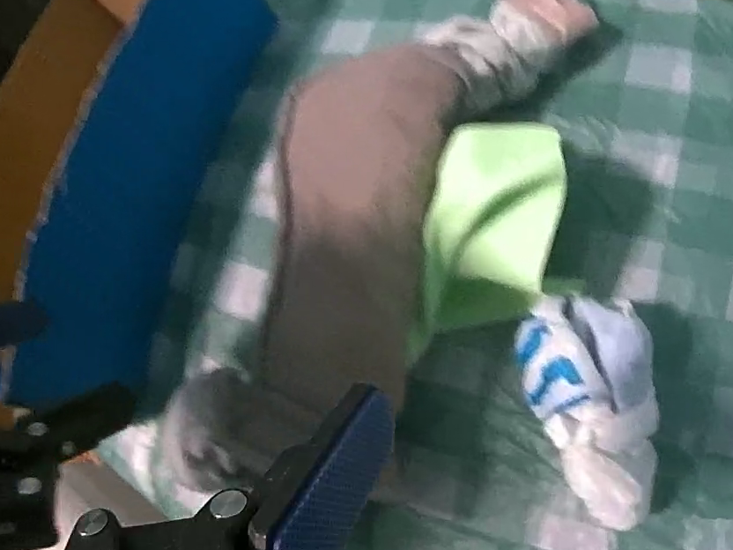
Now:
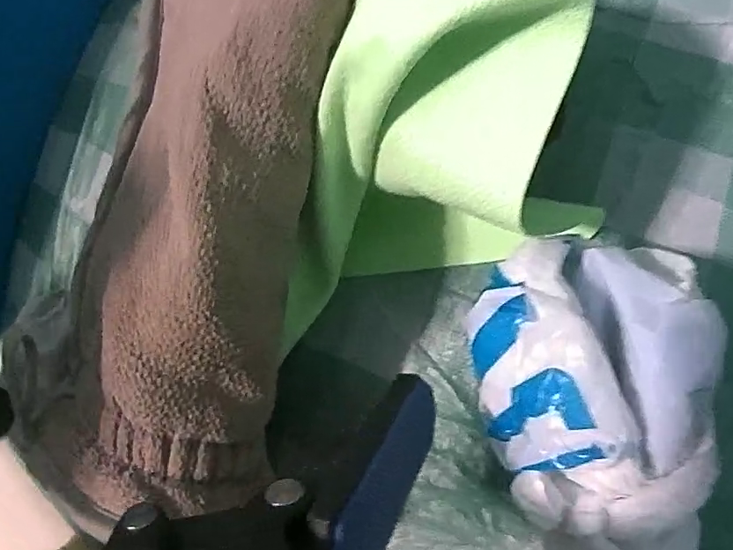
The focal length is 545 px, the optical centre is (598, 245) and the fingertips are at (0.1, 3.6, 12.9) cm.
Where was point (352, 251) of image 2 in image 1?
[436, 317]
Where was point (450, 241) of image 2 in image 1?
[498, 305]
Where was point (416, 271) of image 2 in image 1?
[477, 325]
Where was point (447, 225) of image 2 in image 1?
[497, 296]
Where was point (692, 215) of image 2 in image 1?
[639, 279]
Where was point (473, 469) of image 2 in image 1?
[519, 440]
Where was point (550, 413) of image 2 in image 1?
[560, 378]
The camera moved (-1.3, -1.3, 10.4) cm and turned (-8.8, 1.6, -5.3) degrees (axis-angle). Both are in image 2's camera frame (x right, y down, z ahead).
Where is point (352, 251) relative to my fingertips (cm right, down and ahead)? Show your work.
Same point in image 1: (436, 317)
Lens distortion: too large to triangulate
Depth ≈ 14.4 cm
Right of the camera ≈ -7.0 cm
Down from the camera ≈ 0.2 cm
From the fingertips = (right, down, depth) - fingertips = (-7.0, 0.2, 14.4) - (0.1, 3.6, 12.9) = (-7.1, -3.4, 1.5) cm
Is that point where the fingertips would close? no
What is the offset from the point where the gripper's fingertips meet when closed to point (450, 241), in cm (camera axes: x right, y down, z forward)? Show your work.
Same point in image 1: (498, 305)
Lens distortion: too large to triangulate
Depth ≈ 14.5 cm
Right of the camera = (x - centre x) × depth / focal length = (450 - 598) × 14.5 / 545 = -3.9 cm
Down from the camera = (y - centre y) × depth / focal length = (241 - 245) × 14.5 / 545 = -0.1 cm
From the fingertips = (right, down, depth) - fingertips = (-3.9, -0.1, 14.5) - (0.1, 3.6, 12.9) = (-4.0, -3.7, 1.6) cm
Is that point where the fingertips would close? no
